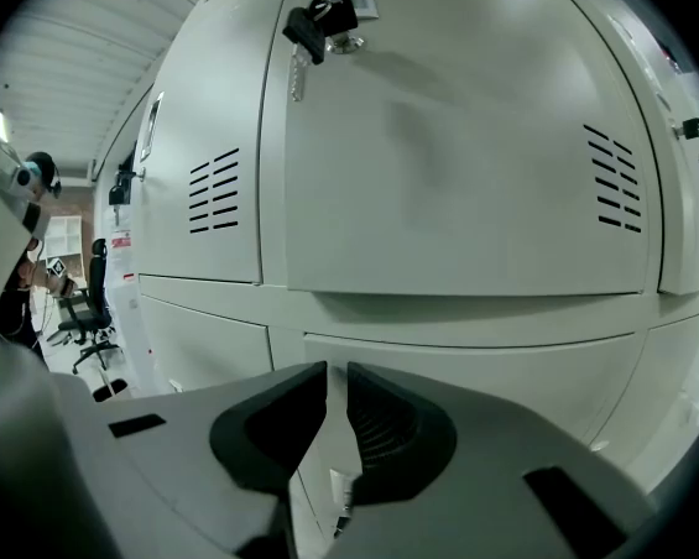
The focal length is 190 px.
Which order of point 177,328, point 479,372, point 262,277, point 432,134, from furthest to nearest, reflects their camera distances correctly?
point 177,328, point 262,277, point 479,372, point 432,134

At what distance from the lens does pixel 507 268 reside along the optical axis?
2.88 inches

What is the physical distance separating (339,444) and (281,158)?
22.2 centimetres

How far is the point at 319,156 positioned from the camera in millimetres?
78

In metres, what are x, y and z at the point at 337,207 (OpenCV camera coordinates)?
(-0.006, -0.033, 0.083)

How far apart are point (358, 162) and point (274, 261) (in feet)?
0.25

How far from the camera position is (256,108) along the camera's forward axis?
9.9 cm

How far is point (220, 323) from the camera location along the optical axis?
14.0 centimetres

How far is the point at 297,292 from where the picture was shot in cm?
11.4

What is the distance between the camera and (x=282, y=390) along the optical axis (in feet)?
0.24

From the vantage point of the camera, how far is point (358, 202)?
8.0 cm

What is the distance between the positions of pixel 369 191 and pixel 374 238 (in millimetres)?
21

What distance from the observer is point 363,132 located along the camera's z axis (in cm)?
7.3

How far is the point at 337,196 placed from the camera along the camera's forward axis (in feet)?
0.27

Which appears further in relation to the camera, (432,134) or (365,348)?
(365,348)

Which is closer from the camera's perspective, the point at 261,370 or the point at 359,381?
the point at 359,381

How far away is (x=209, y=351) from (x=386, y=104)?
23.7cm

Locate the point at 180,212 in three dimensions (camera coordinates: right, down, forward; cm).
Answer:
(-16.2, -6.5, 13.5)

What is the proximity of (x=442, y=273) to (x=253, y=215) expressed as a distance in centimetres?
11.9

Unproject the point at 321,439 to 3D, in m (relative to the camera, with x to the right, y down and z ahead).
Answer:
(-0.023, 0.142, 0.136)

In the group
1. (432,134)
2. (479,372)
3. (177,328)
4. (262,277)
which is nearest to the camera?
(432,134)

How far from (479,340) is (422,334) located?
0.03 meters

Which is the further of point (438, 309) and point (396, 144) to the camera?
point (438, 309)
